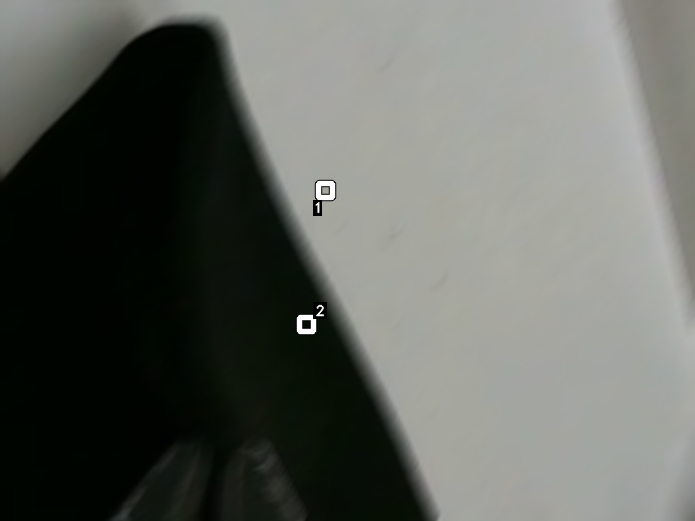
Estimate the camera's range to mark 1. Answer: roughly 33.0 cm
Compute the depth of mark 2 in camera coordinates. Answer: roughly 31.4 cm
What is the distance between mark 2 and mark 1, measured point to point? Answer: roughly 4.5 cm
